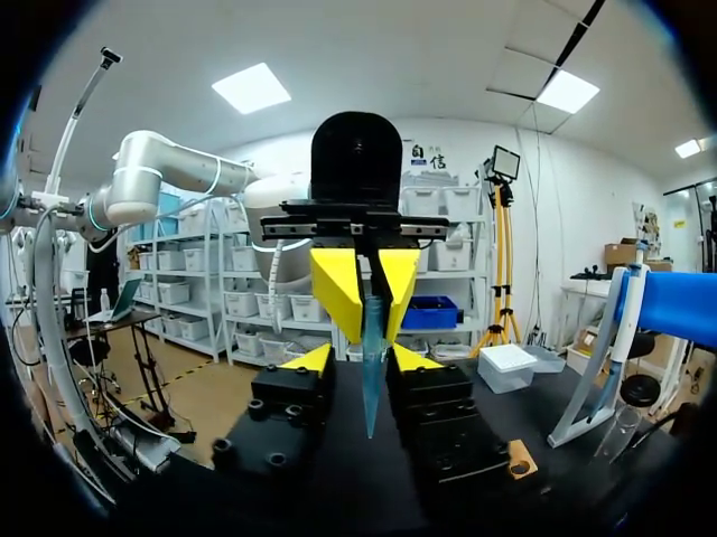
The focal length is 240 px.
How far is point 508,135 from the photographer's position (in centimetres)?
207.7

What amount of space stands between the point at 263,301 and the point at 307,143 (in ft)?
5.908

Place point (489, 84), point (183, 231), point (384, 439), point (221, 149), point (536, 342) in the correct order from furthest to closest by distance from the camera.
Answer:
1. point (221, 149)
2. point (183, 231)
3. point (536, 342)
4. point (489, 84)
5. point (384, 439)

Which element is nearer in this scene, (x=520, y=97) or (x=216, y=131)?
(x=520, y=97)

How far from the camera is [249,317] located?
1.952 m

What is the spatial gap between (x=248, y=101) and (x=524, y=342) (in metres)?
3.793

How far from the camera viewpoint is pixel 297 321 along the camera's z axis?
189.7 cm

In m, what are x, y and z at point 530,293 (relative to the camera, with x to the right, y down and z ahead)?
(1.755, 0.338, 2.020)

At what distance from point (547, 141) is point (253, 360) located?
13.624 feet

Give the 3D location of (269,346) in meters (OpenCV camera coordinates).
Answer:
(-0.836, 0.753, 1.887)

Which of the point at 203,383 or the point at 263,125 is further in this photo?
the point at 263,125

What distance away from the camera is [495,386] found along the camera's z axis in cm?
39.6

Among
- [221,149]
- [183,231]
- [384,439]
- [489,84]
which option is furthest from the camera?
[221,149]

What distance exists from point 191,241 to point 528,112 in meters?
4.418

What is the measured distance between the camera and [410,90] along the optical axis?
1.773m

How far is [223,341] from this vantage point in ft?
7.110

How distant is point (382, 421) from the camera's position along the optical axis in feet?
1.170

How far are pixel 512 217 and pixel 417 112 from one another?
4.939 feet

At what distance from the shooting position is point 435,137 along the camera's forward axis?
7.265 feet

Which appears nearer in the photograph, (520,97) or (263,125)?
(520,97)

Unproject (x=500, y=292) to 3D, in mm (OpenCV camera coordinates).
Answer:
(965, 219, 1462)

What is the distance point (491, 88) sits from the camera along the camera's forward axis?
1.538m

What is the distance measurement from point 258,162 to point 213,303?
177.0 centimetres
